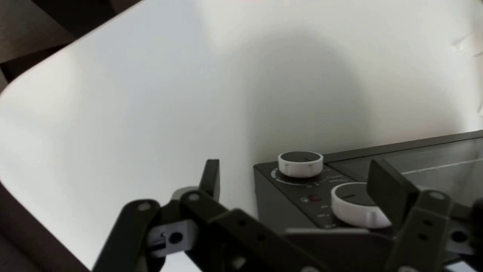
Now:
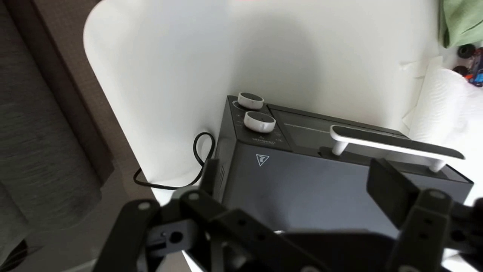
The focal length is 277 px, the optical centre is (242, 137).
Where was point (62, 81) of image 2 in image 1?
[12, 211]
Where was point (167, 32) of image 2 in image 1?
[131, 103]
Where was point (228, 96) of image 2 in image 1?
[257, 166]
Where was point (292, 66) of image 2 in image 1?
[324, 92]
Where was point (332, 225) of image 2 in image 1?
out of view
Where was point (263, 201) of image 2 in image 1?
out of view
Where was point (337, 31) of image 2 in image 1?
[366, 27]
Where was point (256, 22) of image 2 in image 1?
[258, 48]
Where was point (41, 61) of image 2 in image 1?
out of view
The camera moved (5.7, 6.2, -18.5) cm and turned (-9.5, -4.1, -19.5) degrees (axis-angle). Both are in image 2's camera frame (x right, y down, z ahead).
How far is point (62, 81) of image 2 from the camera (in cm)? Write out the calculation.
In image 1: (12, 211)
Lens distortion: small
With the camera's turn undone = (12, 211) rotated by (9.5, 4.1, 19.5) degrees = (42, 90)
Parallax in x = 42 - 62 = -20 px
Pixels from centre = 42 - 242 = -200 px
Depth = (focal length · move right - pixels from centre · move ahead) / parallax = (277 · 5.7 - (-200) · (-18.5)) / (-20) = (1578.9 - 3700) / (-20) = -2121.1 / (-20) = 106.1 cm
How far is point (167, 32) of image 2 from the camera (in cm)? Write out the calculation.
In image 1: (131, 103)
Lens distortion: small
With the camera's turn undone = (131, 103) rotated by (9.5, 4.1, 19.5) degrees = (174, 24)
Parallax in y = 24 - 32 = -8 px, too small to triangulate
Depth by eye ≈ 46.4 cm
